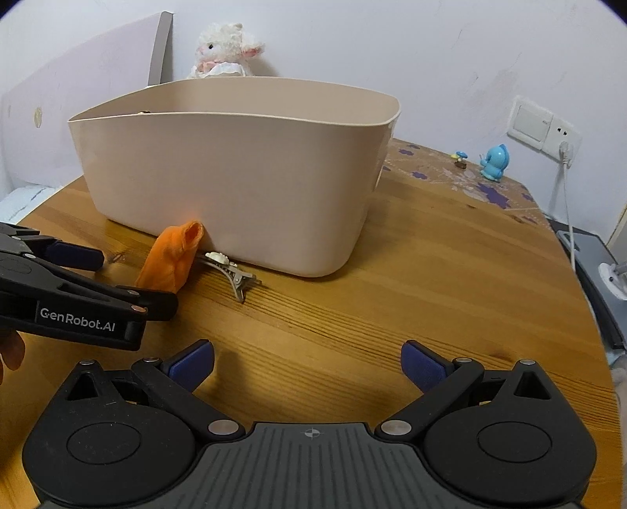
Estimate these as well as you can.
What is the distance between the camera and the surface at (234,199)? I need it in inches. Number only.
6.8

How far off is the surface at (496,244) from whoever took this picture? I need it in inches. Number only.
11.5

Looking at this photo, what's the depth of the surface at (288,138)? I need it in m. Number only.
0.136

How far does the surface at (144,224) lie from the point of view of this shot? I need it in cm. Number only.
22.5

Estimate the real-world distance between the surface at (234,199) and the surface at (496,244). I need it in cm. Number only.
28.9

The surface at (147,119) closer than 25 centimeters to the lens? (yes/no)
yes

